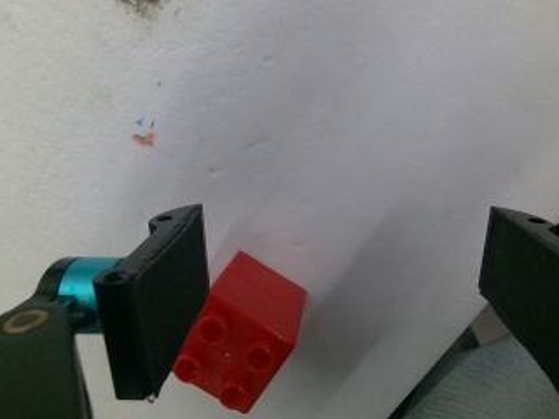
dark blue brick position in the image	no dark blue brick in view
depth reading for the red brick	114 mm
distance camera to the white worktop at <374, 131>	130 mm
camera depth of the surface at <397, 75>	125 mm
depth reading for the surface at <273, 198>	142 mm
